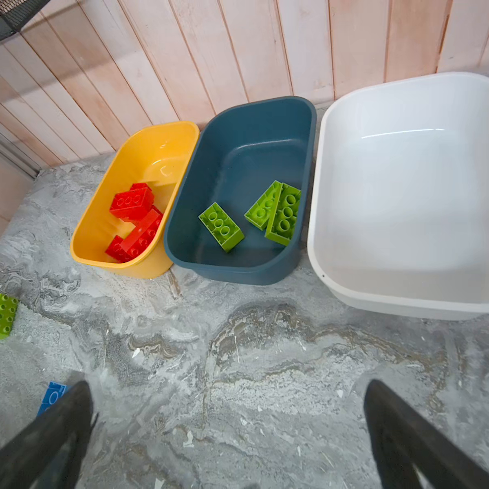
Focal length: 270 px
Q1. Measured only along the gripper's pointing direction, how far away from the fingertips is the teal tub located at (248, 147)? [inches]
A1. 15.7

Q2. The white tub located at (401, 134): lateral and vertical shift needed to align the TCP? [inches] Positive means right and down.
A2. (+8.4, -1.8)

Q3. Sideways adjustment for the teal tub located at (248, 147)? [inches] Count right as positive.
A3. +1.0

Q4. From the fingertips, how far forward (along the gripper axis) is the white tub located at (401, 134)? [inches]
A4. 12.0

